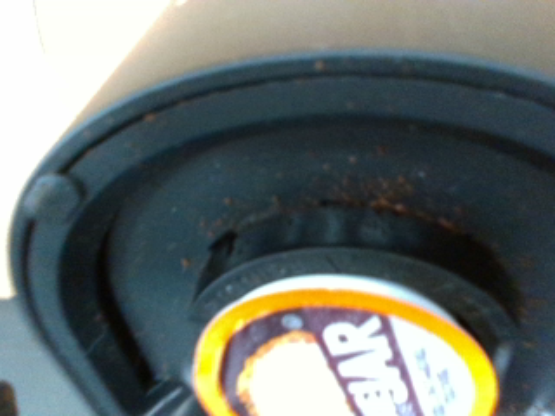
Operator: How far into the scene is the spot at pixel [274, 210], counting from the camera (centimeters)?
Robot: approx. 8.4 cm
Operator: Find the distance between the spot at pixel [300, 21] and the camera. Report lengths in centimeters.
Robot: approx. 6.0 cm
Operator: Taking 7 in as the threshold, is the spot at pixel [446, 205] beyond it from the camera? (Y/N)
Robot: N
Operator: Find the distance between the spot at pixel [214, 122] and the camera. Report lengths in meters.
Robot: approx. 0.062 m
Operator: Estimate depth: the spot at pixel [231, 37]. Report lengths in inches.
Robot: approx. 2.4 in
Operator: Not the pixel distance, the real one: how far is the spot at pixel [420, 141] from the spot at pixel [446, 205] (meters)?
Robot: approx. 0.013 m
